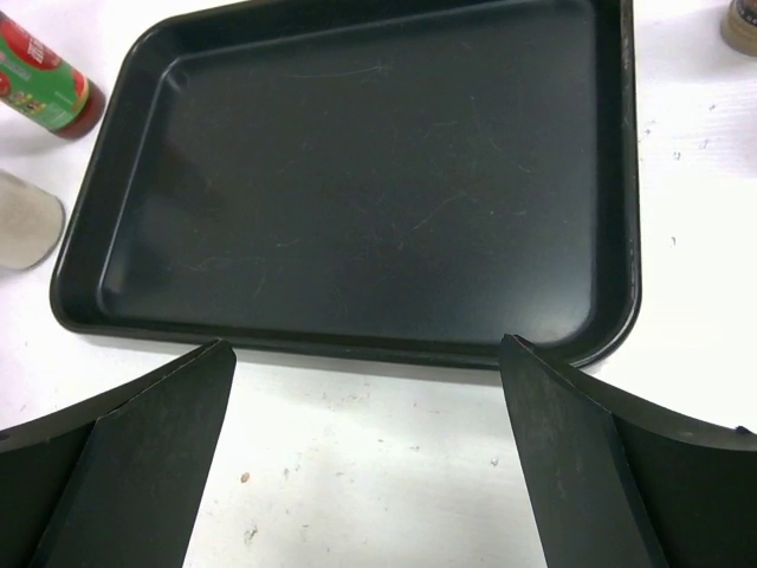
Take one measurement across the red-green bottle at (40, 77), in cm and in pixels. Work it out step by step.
True size ≈ 5.0 cm
Opposite edges: (16, 110), (57, 56)
Apparent size = √((57 - 16)² + (110 - 56)²) = 68 px
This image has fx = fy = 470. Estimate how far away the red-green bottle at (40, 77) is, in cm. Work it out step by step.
Distance from the camera = focal length × true size / apparent size = 470 × 5.0 / 68 = 34.6 cm
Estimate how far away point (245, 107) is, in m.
0.324
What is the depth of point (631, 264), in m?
0.191
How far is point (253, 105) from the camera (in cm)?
32.2
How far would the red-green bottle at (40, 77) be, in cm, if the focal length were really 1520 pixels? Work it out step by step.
Distance from the camera = focal length × true size / apparent size = 1520 × 5.0 / 68 = 111.8 cm
